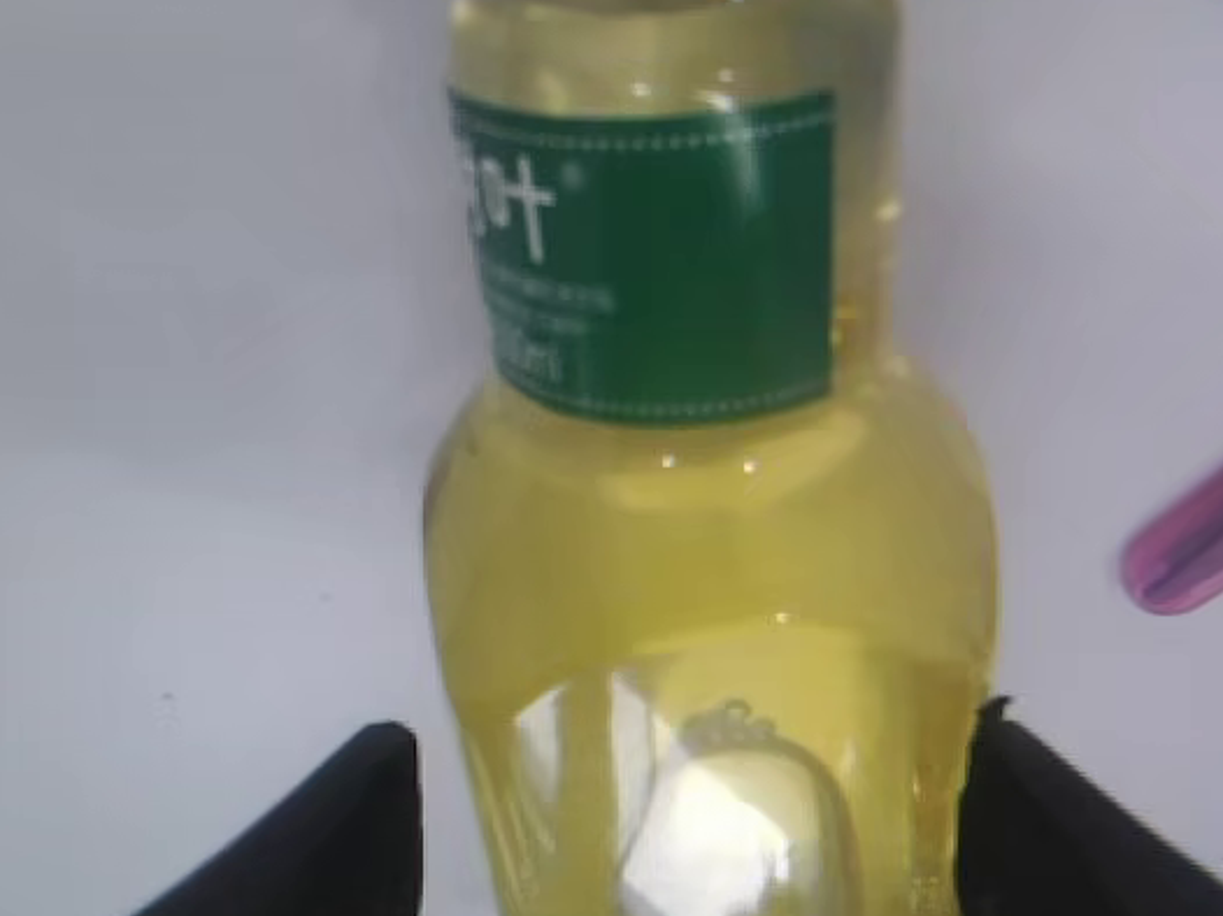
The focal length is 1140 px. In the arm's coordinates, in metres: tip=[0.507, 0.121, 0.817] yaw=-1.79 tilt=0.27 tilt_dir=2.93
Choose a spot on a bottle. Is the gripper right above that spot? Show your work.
Bottle: at (707, 517)
Going straight down, the gripper lands at: (692, 805)
Offset right in the image ≈ 0.000 m
Offset up in the image ≈ 0.035 m
Image right, in the arm's axes = (cos(yaw), sin(yaw)) = (cos(-1.79), sin(-1.79)) = (-0.217, -0.976)
Image up, in the arm's axes = (-sin(yaw), cos(yaw)) = (0.976, -0.217)
Move = offset right · image right + offset up · image up = 0.000 · (-0.217, -0.976) + 0.035 · (0.976, -0.217) = (0.034, -0.008) m
New position = tip + move = (0.507, 0.121) + (0.034, -0.008) = (0.541, 0.113) m
Distance to move = √(0.034² + (-0.008)²) = 0.035 m
Lined up (within 0.02 m)? 0.035 ≥ 0.02, so no
